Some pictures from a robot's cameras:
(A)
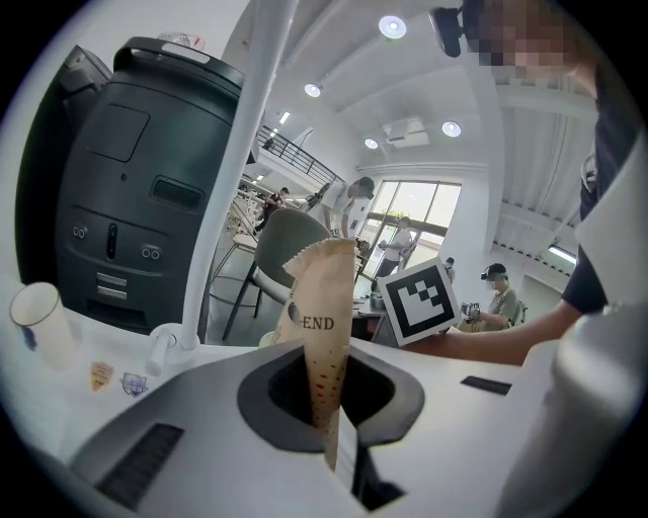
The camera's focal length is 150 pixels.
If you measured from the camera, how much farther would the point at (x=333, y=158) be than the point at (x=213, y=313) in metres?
About 4.51 m.
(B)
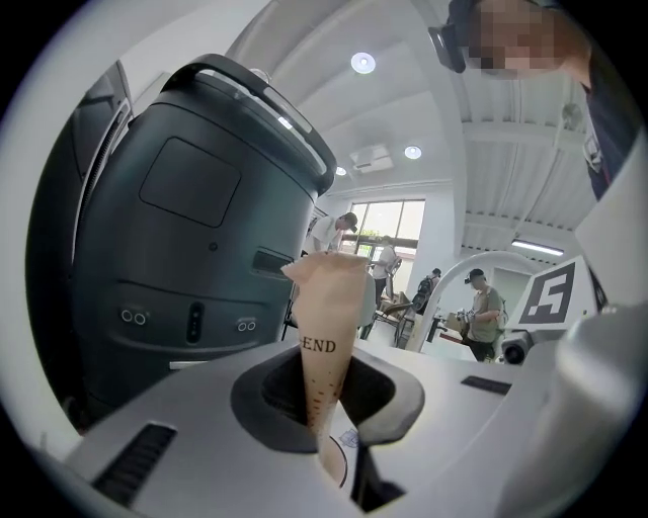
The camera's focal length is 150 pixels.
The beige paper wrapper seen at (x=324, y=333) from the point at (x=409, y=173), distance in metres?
About 6.27 m.
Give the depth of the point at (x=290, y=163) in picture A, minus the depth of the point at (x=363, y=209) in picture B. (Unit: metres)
-1.54 m.
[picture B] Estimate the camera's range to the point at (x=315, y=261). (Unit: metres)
About 0.07 m.
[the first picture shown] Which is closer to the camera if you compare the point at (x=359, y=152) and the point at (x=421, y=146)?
The point at (x=421, y=146).
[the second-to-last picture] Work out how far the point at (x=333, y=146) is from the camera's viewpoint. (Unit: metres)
About 5.14 m.
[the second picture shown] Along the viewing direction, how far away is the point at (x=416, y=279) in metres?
About 4.21 m.
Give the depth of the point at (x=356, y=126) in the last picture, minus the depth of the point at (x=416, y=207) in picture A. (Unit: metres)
-0.90 m.
